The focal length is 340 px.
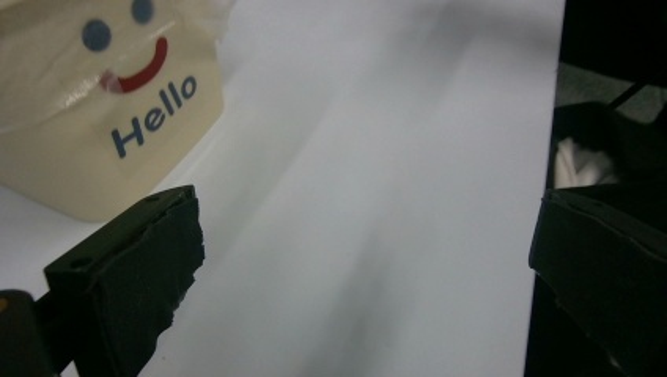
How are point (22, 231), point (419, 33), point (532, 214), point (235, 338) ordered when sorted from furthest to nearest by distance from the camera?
point (419, 33)
point (532, 214)
point (22, 231)
point (235, 338)

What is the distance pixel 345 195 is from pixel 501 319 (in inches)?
4.91

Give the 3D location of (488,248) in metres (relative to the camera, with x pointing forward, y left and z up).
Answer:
(0.229, -0.104, -0.041)

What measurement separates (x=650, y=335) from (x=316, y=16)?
0.38 metres

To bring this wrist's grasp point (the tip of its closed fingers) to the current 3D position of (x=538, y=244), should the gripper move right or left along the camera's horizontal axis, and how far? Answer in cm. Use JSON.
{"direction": "right", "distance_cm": 4.4}

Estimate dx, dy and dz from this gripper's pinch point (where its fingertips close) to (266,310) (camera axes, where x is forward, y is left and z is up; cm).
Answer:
(8.1, 4.8, -6.2)

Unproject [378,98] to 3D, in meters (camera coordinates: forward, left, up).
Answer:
(0.304, -0.040, 0.081)

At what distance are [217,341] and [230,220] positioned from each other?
0.07 meters

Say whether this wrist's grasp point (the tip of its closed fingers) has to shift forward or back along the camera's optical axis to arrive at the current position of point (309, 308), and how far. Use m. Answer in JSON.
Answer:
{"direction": "forward", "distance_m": 0.084}

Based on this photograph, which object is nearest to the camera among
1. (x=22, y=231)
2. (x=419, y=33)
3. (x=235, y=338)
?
(x=235, y=338)

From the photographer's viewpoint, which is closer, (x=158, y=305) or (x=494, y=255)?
(x=158, y=305)

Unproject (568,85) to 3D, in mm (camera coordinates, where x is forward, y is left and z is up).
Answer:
(1216, -843, 372)

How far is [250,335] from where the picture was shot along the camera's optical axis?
7.34 inches

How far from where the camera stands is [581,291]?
0.07m

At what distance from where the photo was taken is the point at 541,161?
279 mm

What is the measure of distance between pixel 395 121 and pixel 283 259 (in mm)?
152

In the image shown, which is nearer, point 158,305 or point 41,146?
point 158,305

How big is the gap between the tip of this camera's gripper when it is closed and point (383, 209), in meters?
0.13

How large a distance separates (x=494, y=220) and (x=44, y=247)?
0.29 meters

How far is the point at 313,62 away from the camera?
326mm

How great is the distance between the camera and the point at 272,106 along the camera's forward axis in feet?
0.94

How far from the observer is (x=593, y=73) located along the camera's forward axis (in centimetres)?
126.0

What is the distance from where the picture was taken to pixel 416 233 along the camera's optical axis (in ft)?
0.76

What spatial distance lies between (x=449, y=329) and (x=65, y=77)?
230mm

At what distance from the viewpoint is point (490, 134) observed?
0.953 feet

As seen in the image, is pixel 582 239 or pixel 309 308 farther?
pixel 309 308

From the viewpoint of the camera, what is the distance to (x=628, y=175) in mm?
282
